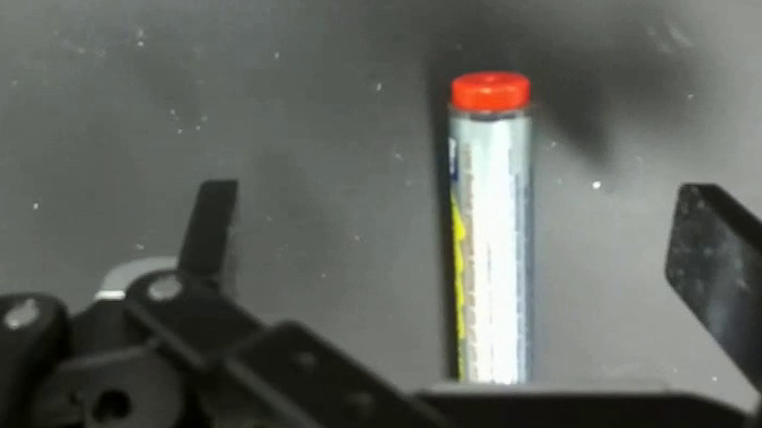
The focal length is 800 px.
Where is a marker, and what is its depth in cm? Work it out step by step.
Pixel: (493, 122)
Opposite edges: (453, 228), (532, 227)
Apparent span = √((532 − 453)² + (228 − 227)²) = 79 px
Physical span ≈ 1.8 cm
Depth = focal length × physical span / apparent span = 800 × 1.8 / 79 = 18.2 cm
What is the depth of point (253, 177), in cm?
20.3
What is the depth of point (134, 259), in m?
0.212
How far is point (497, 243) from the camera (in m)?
0.183
